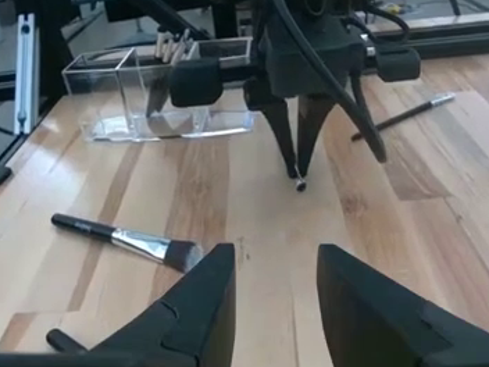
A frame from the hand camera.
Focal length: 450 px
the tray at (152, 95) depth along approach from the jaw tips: 13.5in
